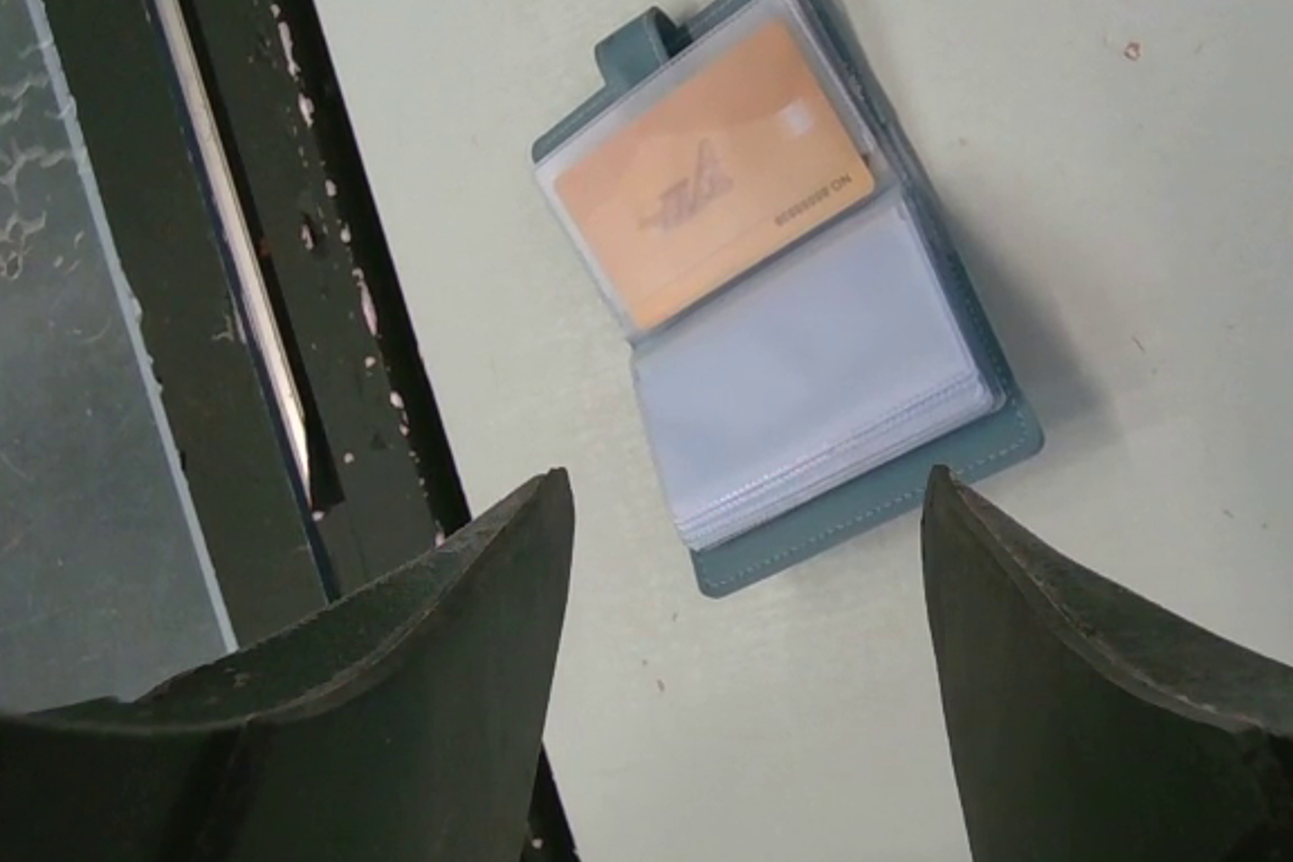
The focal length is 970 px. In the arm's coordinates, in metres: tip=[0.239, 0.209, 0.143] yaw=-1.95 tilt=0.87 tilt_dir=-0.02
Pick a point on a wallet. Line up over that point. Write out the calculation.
Wallet: pixel (741, 196)
Spot straight below the gripper: (900, 418)
Error right in the image ≈ -0.053 m
Error up in the image ≈ 0.057 m
Image right, in the arm's axes = (cos(yaw), sin(yaw)) = (cos(-1.95), sin(-1.95)) = (-0.370, -0.929)
Image up, in the arm's axes = (-sin(yaw), cos(yaw)) = (0.929, -0.370)
Move = error right * image right + error up * image up = -0.053 * (-0.370, -0.929) + 0.057 * (0.929, -0.370) = (0.073, 0.028) m
New position = tip + move = (0.239, 0.209) + (0.073, 0.028) = (0.312, 0.237) m
Length of the move = sqrt(0.073^2 + 0.028^2) = 0.078 m
Lined up already (within 0.02 m)? 0.078 >= 0.02, so no
